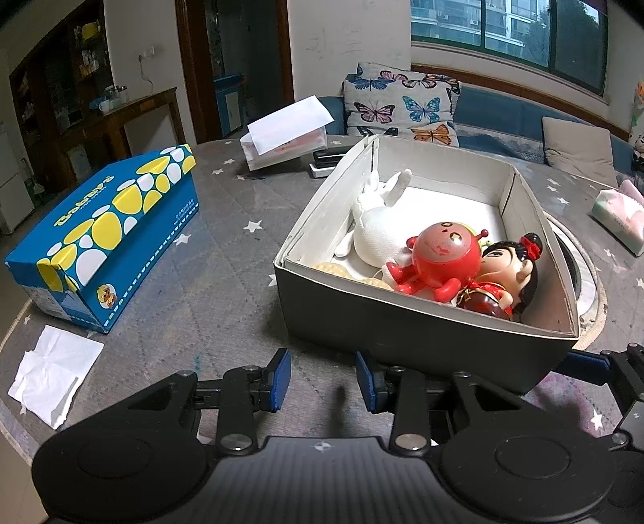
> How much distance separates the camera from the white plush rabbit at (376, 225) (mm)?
Close to 243mm.
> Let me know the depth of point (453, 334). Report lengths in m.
Roughly 0.152m.
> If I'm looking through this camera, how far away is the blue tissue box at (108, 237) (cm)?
Roughly 21.4cm from the viewpoint.
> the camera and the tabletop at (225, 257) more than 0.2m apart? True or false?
True.
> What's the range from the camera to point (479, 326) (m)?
I'd say 0.139m.
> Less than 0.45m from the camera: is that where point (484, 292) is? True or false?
True.
